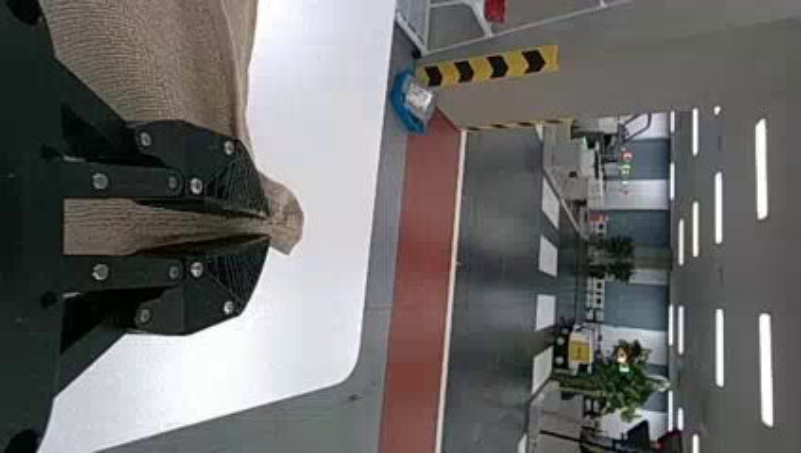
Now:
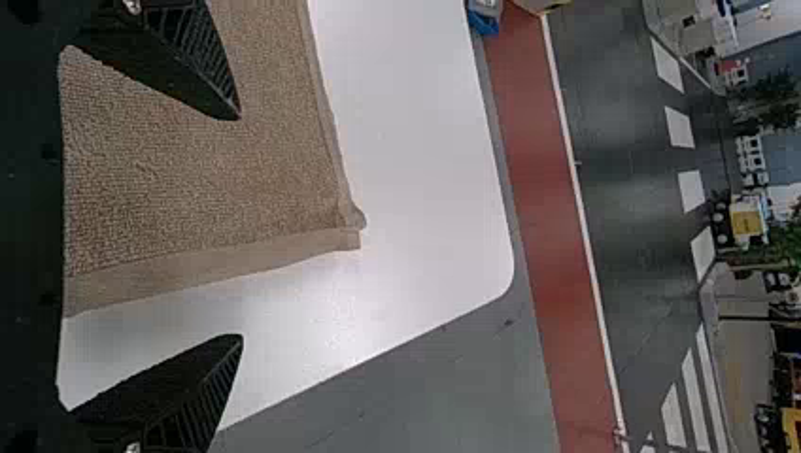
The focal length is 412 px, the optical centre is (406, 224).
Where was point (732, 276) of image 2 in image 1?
[559, 395]
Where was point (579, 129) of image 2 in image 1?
[467, 233]
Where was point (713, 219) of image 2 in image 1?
[556, 341]
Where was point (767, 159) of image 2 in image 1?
[606, 301]
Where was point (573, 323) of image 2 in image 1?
[414, 410]
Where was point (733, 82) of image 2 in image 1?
[595, 231]
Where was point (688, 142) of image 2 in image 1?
[552, 270]
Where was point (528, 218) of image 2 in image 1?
[401, 301]
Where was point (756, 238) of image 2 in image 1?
[583, 366]
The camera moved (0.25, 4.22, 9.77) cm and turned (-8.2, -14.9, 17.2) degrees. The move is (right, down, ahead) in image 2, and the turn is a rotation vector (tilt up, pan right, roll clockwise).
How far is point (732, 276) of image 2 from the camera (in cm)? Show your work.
Match in image 1: (559, 395)
Lens distortion: small
Corrected for the turn = (559, 395) rotated by (8.2, 14.9, -17.2) degrees = (729, 276)
Parallax in x = 729 − 732 = -3 px, too small to triangulate
Estimated depth ≈ 700.9 cm
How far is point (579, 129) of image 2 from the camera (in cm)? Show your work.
Match in image 1: (467, 233)
Lens distortion: small
Corrected for the turn = (467, 233) rotated by (8.2, 14.9, -17.2) degrees = (574, 136)
Parallax in y = 136 − 129 = 7 px, too small to triangulate
Estimated depth ≈ 296.2 cm
